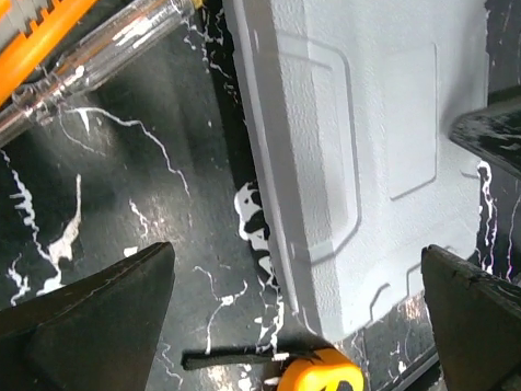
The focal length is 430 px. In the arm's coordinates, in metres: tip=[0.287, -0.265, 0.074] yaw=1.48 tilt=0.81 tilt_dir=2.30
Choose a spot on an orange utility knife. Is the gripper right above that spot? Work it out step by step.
Orange utility knife: at (25, 7)
Where the gripper would land: (217, 208)
Offset right in the image ≈ -0.064 m
Offset up in the image ≈ 0.079 m
Image right, in the arm's axes = (cos(yaw), sin(yaw)) = (cos(1.48), sin(1.48)) = (0.091, 0.996)
Image up, in the arm's axes = (-sin(yaw), cos(yaw)) = (-0.996, 0.091)
Move = offset right × image right + offset up × image up = -0.064 × (0.091, 0.996) + 0.079 × (-0.996, 0.091) = (-0.085, -0.057) m
New position = tip + move = (0.287, -0.265) + (-0.085, -0.057) = (0.202, -0.322) m
Length of the move = √((-0.085)² + (-0.057)²) = 0.102 m
Lined up (within 0.02 m)? 0.102 ≥ 0.02, so no
